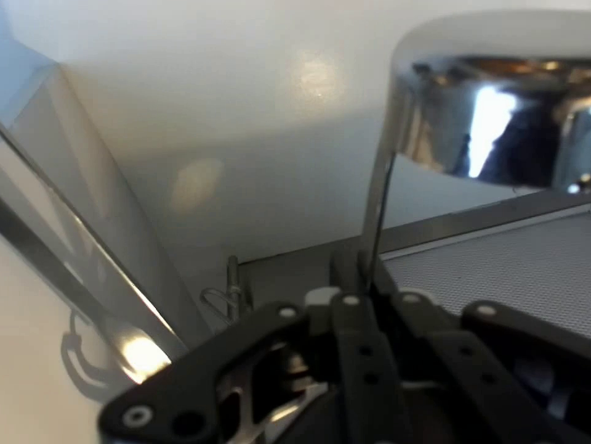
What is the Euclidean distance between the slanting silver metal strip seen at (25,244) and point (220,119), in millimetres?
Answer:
251
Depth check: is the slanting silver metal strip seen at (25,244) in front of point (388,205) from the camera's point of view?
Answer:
yes
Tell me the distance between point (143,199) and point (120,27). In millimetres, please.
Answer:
158
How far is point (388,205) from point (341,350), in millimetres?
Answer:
378
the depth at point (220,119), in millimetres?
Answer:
382
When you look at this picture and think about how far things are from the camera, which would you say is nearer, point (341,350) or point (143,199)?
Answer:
point (341,350)
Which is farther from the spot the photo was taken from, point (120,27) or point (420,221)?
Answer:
point (420,221)
